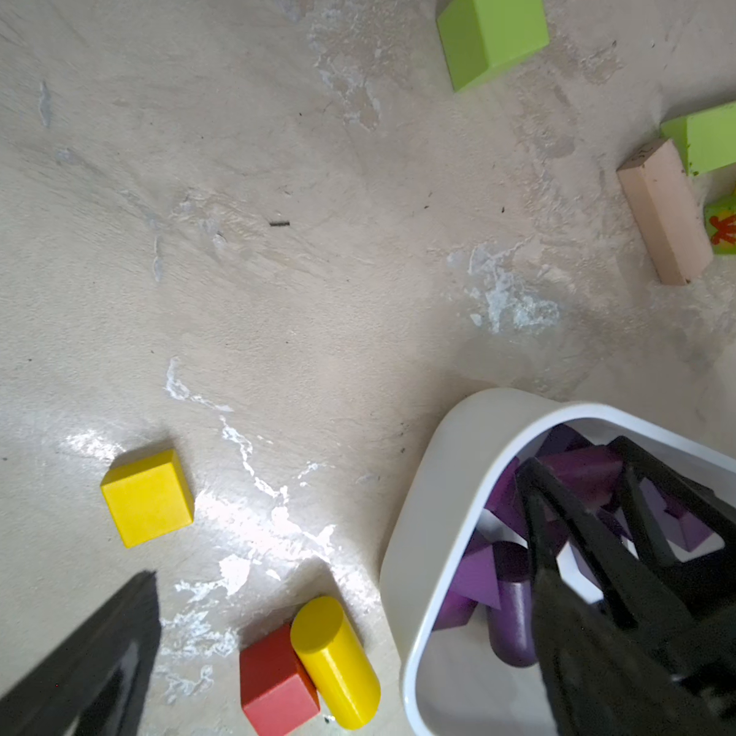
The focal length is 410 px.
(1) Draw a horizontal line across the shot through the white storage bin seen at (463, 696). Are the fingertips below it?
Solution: no
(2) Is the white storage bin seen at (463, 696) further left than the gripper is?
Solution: no
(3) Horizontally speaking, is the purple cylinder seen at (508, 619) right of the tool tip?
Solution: yes
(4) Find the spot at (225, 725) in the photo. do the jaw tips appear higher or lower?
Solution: higher
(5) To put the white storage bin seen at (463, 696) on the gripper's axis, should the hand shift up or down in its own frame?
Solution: down
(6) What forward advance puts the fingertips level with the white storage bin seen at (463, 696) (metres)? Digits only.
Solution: 0.050
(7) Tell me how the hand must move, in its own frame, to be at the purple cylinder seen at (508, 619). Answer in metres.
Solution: 0.089 right / 0.136 down / 0.079 forward
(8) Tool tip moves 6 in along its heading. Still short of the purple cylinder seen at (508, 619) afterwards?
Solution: no
